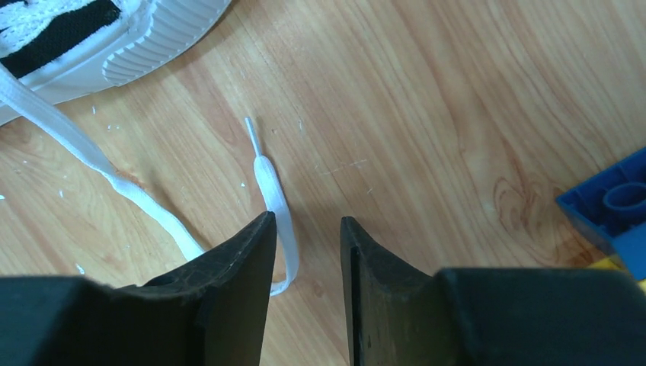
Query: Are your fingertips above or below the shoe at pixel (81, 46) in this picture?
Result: below
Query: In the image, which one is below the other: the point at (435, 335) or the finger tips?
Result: the point at (435, 335)
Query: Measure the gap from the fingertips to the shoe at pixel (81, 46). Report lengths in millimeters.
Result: 107
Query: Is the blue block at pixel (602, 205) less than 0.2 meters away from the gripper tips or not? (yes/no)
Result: yes
